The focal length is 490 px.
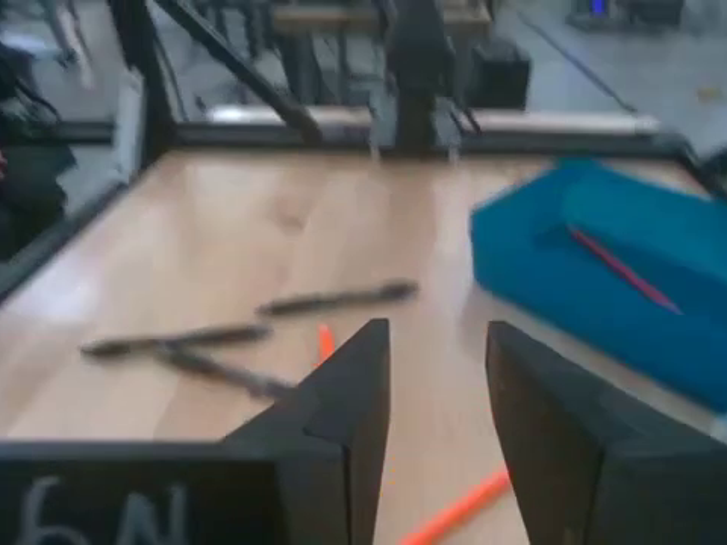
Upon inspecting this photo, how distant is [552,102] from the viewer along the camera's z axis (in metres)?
3.339

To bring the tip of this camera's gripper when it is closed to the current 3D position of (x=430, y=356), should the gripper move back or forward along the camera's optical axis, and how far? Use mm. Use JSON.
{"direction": "forward", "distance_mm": 265}

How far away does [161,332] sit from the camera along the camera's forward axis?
0.403m

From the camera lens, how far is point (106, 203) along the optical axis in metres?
0.592

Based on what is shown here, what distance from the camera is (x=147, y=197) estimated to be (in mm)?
607

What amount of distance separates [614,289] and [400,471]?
0.188m

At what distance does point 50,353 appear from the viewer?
1.274 feet

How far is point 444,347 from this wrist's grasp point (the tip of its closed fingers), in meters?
0.278

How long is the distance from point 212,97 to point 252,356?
3.198 meters

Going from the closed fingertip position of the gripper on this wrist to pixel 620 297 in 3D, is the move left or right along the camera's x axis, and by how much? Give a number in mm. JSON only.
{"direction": "right", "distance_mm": 161}

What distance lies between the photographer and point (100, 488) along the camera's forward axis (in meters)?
0.037

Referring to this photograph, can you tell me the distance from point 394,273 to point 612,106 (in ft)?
11.492

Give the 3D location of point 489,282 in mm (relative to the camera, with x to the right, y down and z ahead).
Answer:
(110, 8, 422)

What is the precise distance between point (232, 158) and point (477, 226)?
0.425m

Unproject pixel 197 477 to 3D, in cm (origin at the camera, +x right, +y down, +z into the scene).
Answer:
(-1.2, 1.5, 3.6)

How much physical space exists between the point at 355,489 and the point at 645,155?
2.354ft

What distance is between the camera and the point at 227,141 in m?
0.714

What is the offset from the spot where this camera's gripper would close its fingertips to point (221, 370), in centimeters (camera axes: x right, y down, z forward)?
(-11.8, 5.2, 25.1)

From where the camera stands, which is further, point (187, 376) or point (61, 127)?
point (61, 127)

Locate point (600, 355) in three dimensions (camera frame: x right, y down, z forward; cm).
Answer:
(18.2, 6.3, 36.5)

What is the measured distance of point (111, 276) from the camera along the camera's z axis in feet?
1.542

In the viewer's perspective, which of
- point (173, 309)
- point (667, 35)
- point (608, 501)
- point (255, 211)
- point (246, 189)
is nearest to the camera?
point (608, 501)

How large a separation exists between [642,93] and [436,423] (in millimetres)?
4239

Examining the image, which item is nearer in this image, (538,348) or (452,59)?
(538,348)

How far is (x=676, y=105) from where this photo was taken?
3.481 m

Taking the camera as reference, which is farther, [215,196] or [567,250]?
[215,196]

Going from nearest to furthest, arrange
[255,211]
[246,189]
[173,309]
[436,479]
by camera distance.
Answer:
[436,479] → [173,309] → [255,211] → [246,189]
